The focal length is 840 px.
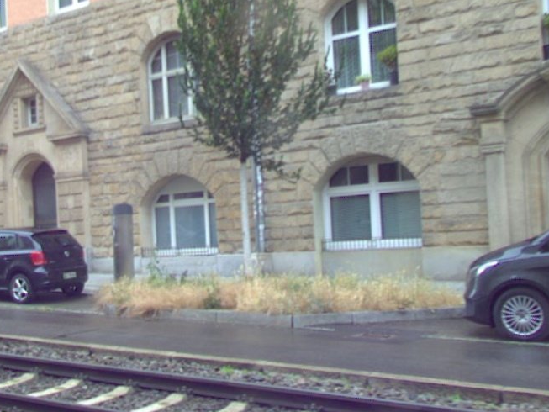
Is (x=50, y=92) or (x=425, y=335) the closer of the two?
(x=425, y=335)

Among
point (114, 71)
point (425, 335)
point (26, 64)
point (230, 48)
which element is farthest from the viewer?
point (26, 64)

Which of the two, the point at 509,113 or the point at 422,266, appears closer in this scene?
the point at 509,113

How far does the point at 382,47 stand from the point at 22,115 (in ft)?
32.3

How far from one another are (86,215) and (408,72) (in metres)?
8.56

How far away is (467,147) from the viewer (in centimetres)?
1606

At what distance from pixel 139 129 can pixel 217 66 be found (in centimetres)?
638

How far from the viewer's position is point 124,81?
2002cm

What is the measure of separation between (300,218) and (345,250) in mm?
1092

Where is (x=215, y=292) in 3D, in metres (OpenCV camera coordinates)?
(-0.94, 1.31, 13.22)

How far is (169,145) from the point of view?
63.5ft

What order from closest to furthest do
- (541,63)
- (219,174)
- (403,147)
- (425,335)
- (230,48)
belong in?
1. (425,335)
2. (230,48)
3. (541,63)
4. (403,147)
5. (219,174)

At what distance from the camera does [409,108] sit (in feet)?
54.3

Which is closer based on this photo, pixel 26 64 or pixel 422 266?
pixel 422 266

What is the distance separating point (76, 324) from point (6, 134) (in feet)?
34.6

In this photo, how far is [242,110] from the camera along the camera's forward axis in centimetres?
1414

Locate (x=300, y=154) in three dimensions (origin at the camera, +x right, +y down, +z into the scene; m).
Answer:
(0.47, -1.03, 17.69)

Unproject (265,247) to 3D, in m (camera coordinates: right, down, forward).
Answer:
(-0.24, 0.86, 18.04)

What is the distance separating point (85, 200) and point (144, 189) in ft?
6.02

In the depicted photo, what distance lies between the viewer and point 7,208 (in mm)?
22013

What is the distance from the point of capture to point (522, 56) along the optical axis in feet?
51.0

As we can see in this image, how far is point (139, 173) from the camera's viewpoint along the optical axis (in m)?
19.8

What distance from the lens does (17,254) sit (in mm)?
15745
